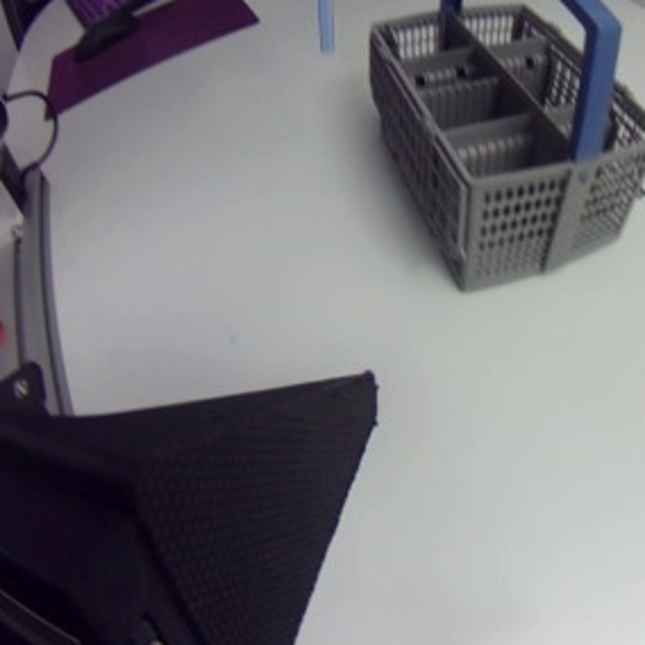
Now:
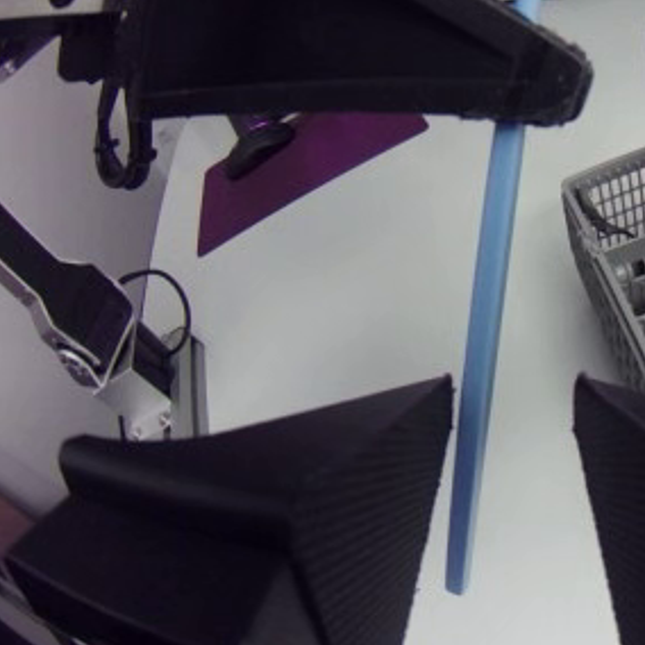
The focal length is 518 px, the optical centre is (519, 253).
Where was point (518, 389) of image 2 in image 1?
[321, 189]
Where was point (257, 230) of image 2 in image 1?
[103, 97]
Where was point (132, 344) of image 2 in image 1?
[0, 159]
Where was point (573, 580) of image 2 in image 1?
[364, 319]
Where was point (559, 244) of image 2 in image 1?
[359, 99]
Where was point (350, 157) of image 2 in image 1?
[189, 42]
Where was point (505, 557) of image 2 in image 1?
[308, 306]
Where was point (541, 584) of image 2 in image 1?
[338, 325]
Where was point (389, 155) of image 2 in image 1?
[223, 40]
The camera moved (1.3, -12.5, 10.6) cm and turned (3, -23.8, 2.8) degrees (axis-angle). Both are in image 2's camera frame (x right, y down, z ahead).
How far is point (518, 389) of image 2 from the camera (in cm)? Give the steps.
Same point in image 1: (321, 189)
Lens distortion: too large to triangulate
Depth by eye ≈ 36.0 cm
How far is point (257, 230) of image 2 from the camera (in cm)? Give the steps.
Same point in image 1: (103, 97)
Lens distortion: too large to triangulate
Depth by eye ≈ 57.9 cm
